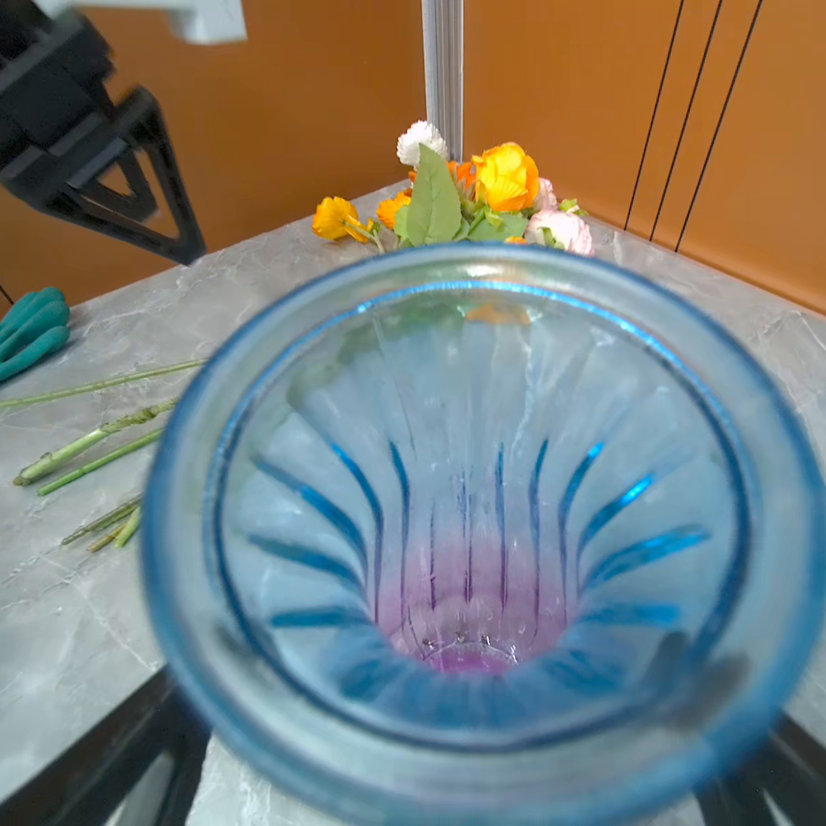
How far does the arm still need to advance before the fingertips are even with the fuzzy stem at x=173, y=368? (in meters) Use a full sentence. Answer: Moving straight along its axis, the tool tip reaches the level of the fuzzy stem at x=173, y=368 after 0.330 meters.
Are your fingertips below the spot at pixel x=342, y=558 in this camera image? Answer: Yes.
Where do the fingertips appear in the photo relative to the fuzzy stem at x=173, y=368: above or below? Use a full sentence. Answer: In the photo, the fingertips are below the fuzzy stem at x=173, y=368.
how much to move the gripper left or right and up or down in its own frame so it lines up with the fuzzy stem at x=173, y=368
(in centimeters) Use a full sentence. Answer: To line the gripper up with the fuzzy stem at x=173, y=368 in its own frame, it should move 25.4 centimeters left and 7.6 centimeters down.
